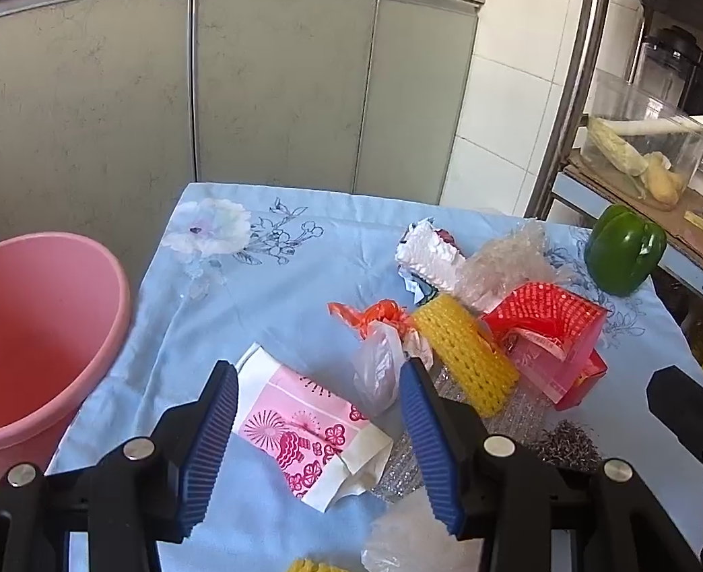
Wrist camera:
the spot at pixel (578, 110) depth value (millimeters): 500
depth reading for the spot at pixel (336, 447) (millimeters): 189
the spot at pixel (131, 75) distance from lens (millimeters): 516
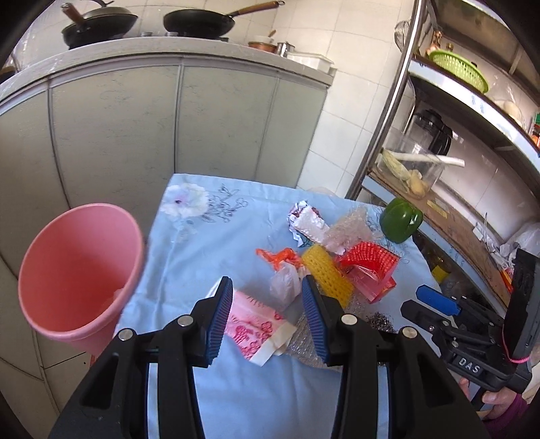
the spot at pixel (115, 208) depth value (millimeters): 253
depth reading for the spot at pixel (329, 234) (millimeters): 243
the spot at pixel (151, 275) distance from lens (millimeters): 206
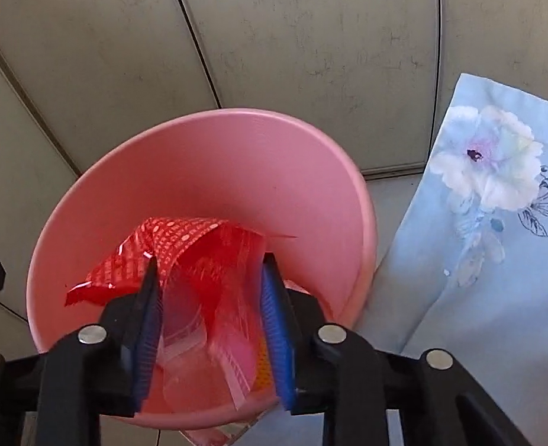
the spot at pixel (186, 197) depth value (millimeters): 319
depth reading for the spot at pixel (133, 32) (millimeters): 482
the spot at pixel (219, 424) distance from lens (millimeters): 143
